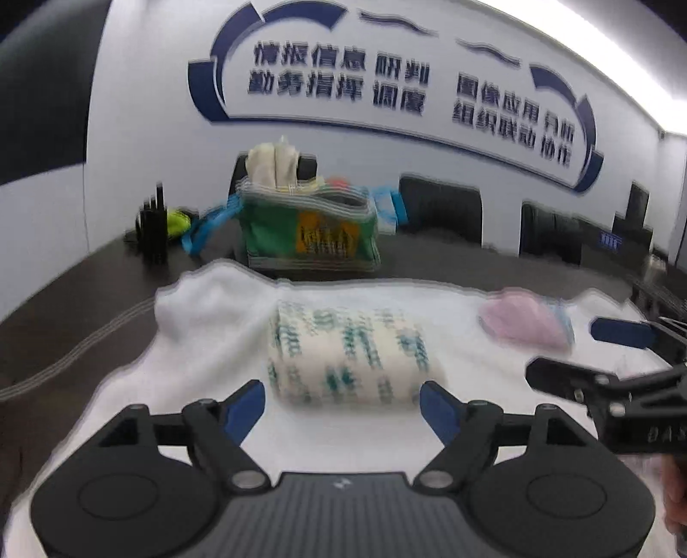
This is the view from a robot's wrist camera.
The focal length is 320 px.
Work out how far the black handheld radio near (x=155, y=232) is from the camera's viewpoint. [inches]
22.4 inches
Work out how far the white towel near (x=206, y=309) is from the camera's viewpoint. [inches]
14.2 inches
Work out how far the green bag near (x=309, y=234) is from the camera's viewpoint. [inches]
24.4 inches
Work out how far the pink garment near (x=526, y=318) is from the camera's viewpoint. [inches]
18.3 inches
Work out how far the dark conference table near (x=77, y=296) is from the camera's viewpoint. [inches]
16.6 inches
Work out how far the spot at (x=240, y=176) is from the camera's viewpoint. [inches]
65.2 inches
